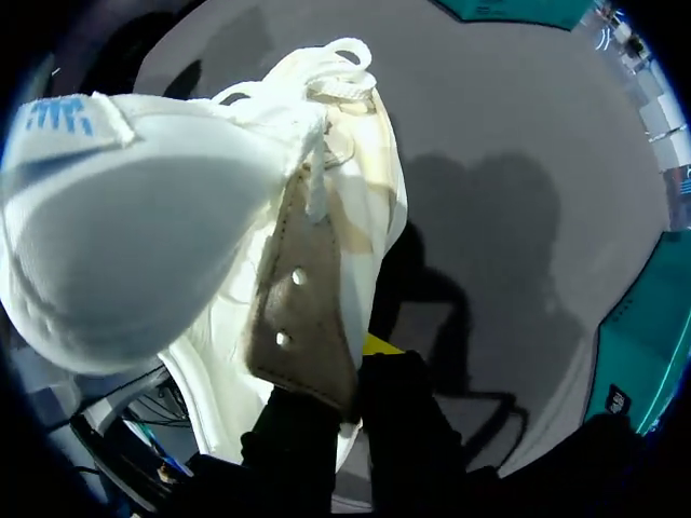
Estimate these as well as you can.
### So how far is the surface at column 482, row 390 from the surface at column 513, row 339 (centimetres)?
6 centimetres

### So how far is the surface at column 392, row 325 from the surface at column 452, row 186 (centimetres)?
13 centimetres

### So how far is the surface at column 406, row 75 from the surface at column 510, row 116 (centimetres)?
11 centimetres

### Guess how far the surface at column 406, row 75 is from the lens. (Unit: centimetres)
17 centimetres

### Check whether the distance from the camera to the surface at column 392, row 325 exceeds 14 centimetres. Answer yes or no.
yes

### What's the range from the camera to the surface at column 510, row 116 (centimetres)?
15 centimetres

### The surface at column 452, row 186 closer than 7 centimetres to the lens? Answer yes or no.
no

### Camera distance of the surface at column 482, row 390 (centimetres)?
17 centimetres

